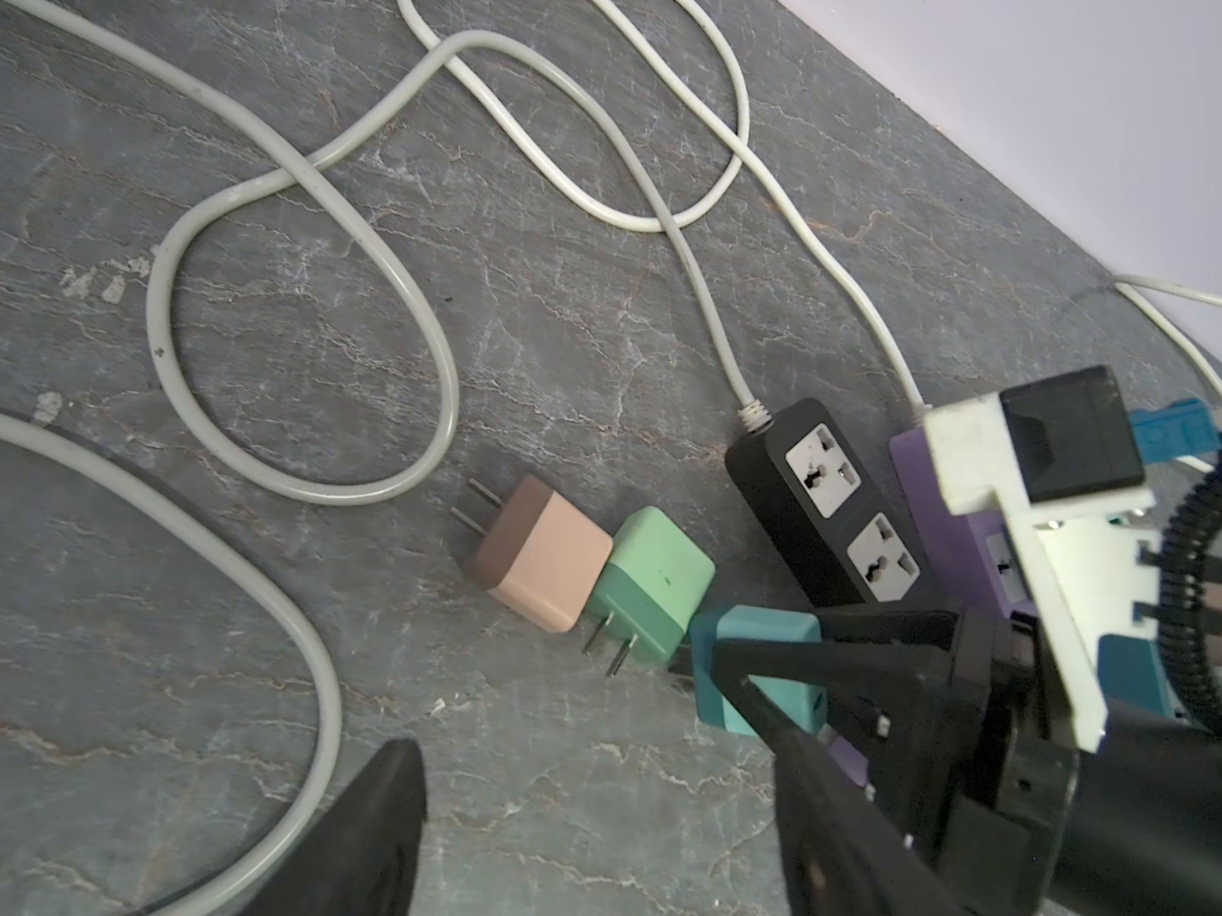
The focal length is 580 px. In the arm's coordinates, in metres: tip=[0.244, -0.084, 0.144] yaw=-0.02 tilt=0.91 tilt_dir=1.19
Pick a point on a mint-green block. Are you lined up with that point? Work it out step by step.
Mint-green block: at (660, 571)
Spot straight below the gripper: (429, 723)
Error right in the picture ≈ 0.083 m
Error up in the picture ≈ 0.051 m
Picture right, in the arm's axes = (cos(yaw), sin(yaw)) = (cos(-0.02), sin(-0.02)) = (1.000, -0.020)
Picture up, in the arm's axes = (-sin(yaw), cos(yaw)) = (0.020, 1.000)
Move = error right × picture right + error up × picture up = 0.083 × (1.000, -0.020) + 0.051 × (0.020, 1.000) = (0.084, 0.049) m
New position = tip + move = (0.244, -0.084) + (0.084, 0.049) = (0.328, -0.035) m
Distance to move = √(0.084² + 0.049²) = 0.097 m
Lined up (within 0.02 m)? 0.097 ≥ 0.02, so no
